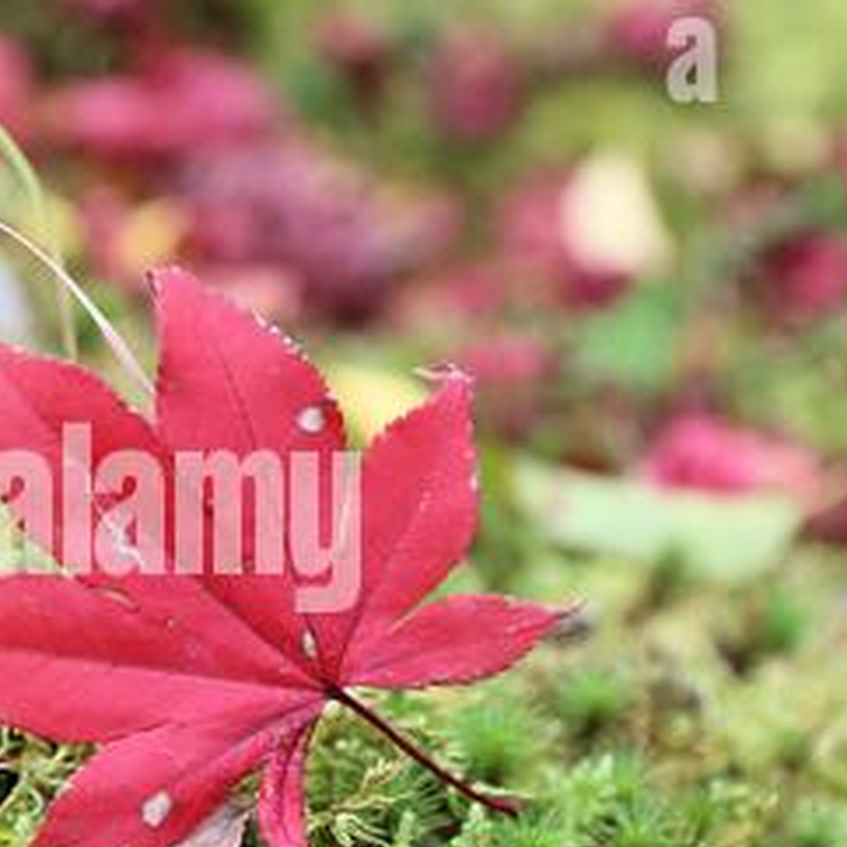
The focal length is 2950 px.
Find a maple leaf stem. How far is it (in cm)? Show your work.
Pixel: (425, 757)
Opposite edges: (330, 691), (516, 813)
Span in pixels = √((516 - 330)² + (813 - 691)²) = 222 px
Actual span ≈ 2.3 cm
Depth = focal length × actual span / span in pixels = 2950 × 2.3 / 222 = 30.6 cm
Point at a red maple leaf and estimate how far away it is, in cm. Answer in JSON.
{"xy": [208, 621], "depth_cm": 29.3}
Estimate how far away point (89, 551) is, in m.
0.290
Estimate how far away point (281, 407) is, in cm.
29.4
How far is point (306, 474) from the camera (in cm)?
29.3
